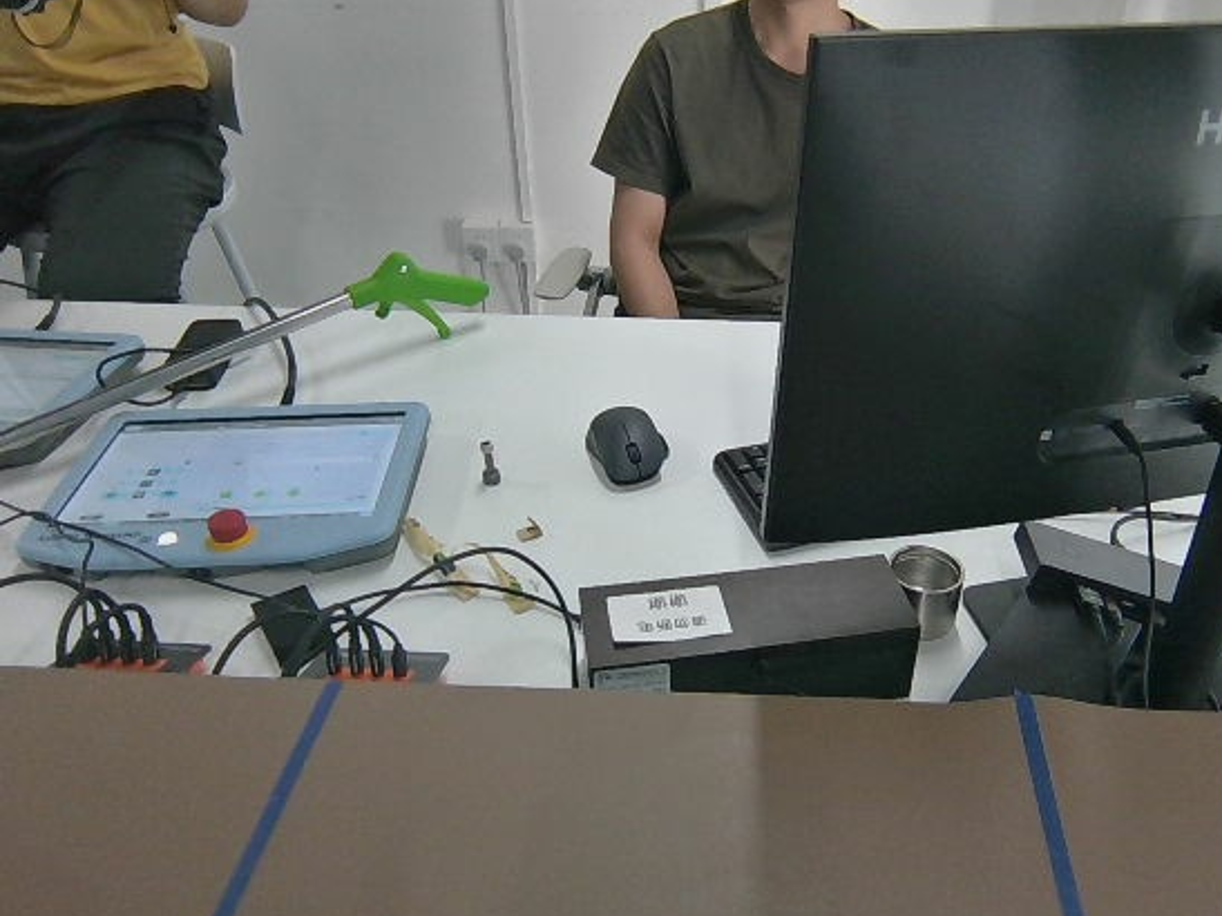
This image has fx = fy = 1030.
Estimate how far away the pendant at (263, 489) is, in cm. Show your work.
Real size ≈ 30.0 cm
Opposite edges: (53, 495), (414, 485)
Size in the image = sqrt((414 - 53)^2 + (495 - 485)^2) = 361 px
Depth = focal length * real size / size in the image = 1030 * 30.0 / 361 = 85.6 cm
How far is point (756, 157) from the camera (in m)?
1.468
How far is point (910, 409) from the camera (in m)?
0.616
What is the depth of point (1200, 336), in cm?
62.7
